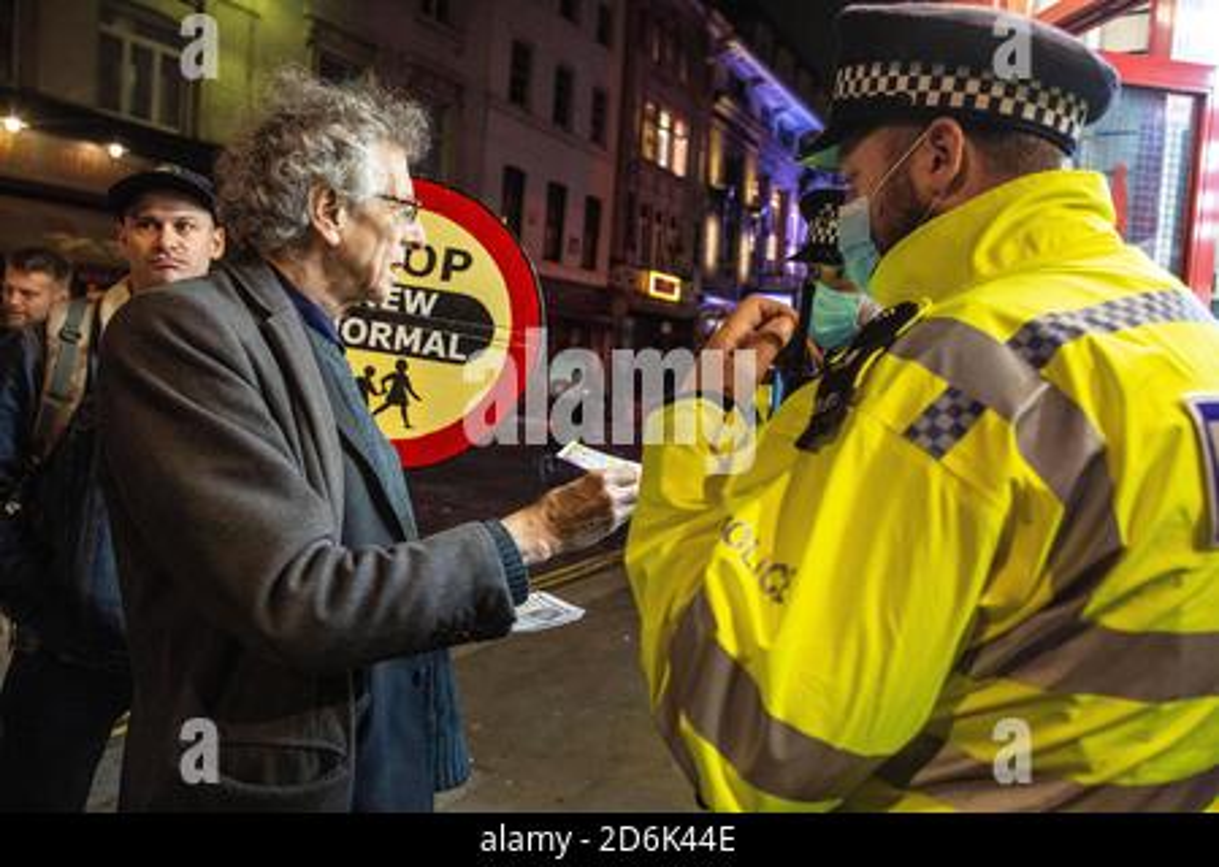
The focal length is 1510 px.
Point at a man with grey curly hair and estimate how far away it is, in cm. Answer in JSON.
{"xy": [296, 497], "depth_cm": 149.7}
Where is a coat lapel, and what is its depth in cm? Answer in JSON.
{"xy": [296, 375], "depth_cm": 159.4}
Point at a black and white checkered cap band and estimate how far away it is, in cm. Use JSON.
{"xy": [965, 93], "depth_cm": 138.2}
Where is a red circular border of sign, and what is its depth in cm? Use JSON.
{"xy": [518, 304], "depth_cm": 202.8}
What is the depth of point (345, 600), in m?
1.465
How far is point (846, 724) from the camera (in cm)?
119.8
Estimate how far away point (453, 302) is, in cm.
204.5
